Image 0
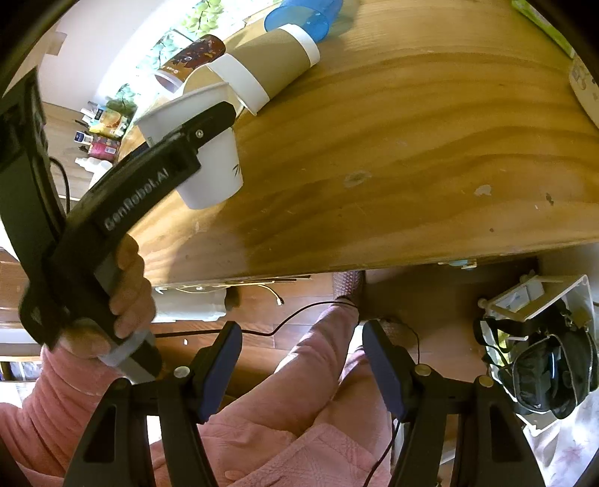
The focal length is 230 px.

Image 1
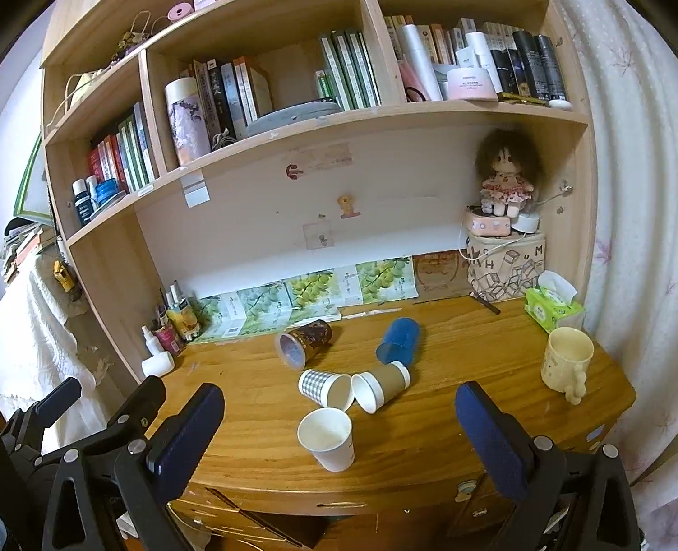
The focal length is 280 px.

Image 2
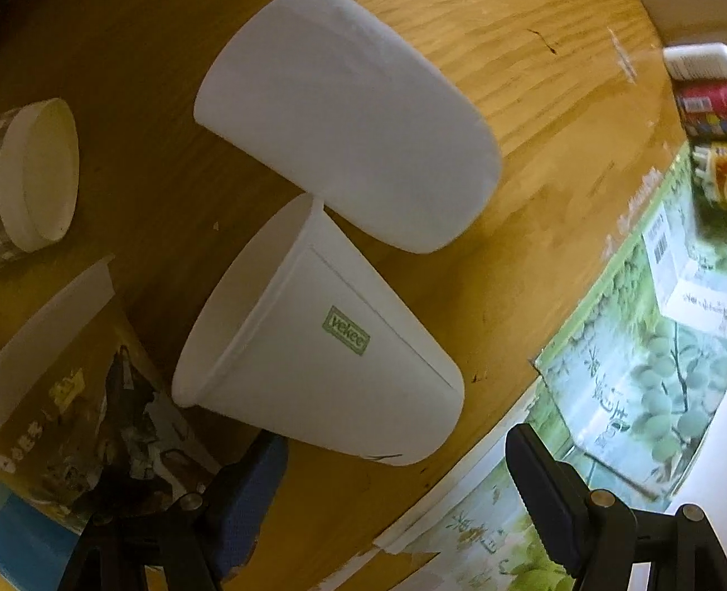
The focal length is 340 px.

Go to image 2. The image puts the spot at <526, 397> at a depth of 189mm.
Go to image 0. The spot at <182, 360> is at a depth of 1343mm.
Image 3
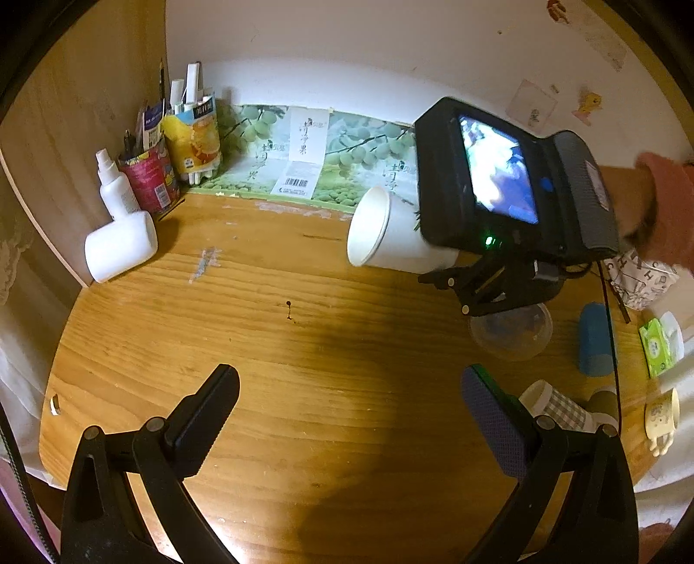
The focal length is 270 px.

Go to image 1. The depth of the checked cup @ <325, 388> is 413mm.
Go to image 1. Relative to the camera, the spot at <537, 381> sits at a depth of 371mm.
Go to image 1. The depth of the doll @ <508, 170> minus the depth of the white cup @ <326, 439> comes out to 200mm.
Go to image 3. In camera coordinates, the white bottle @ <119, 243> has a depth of 210mm.
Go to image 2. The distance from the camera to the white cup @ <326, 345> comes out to 81mm.
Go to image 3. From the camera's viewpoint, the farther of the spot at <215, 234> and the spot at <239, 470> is the spot at <215, 234>.
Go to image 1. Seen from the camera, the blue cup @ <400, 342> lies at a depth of 486mm.
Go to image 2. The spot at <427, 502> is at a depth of 179mm.
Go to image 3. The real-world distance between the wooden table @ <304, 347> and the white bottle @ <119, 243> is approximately 235mm.
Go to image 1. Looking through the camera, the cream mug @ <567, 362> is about 305mm away.
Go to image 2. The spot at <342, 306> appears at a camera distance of 82mm.
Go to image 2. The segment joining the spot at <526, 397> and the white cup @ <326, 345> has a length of 161mm.
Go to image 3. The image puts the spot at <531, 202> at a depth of 112mm.
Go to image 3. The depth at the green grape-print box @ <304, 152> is 372mm.
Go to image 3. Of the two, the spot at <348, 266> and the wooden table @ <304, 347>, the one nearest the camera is the wooden table @ <304, 347>.
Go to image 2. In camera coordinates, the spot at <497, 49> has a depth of 143mm.
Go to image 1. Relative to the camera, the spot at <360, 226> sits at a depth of 705mm.
